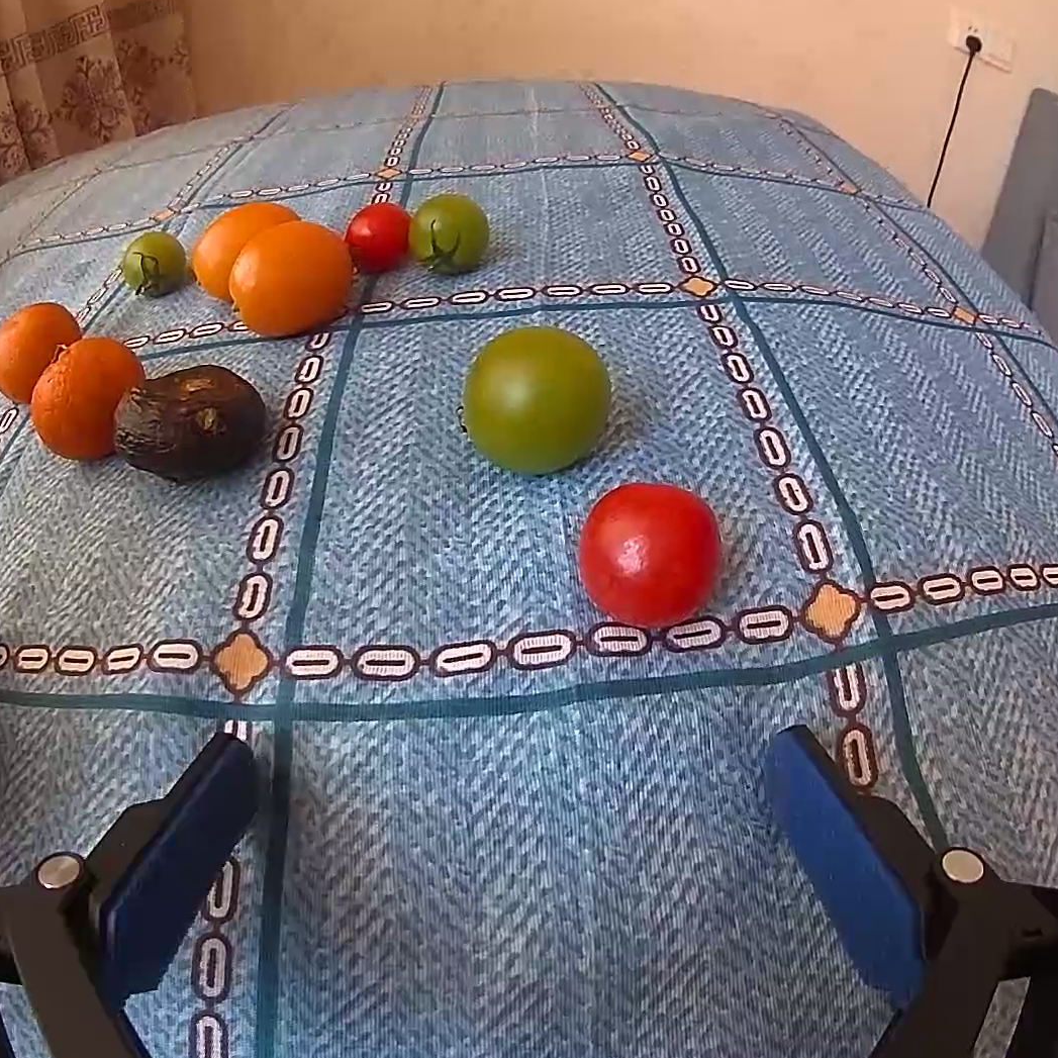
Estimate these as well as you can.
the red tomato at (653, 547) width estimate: 2.7 cm
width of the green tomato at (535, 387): 3.2 cm
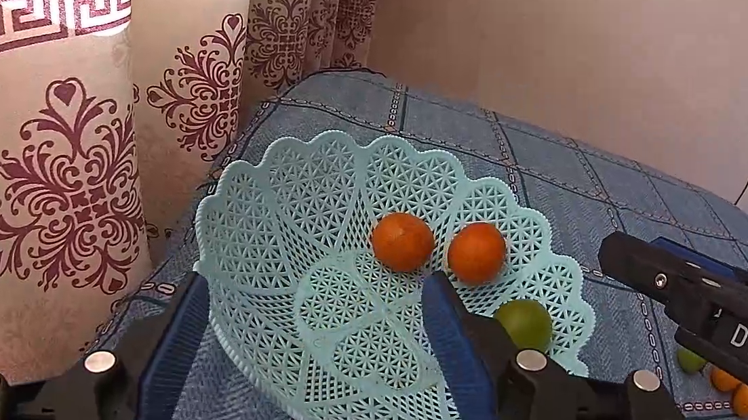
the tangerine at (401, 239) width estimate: 3.7 cm
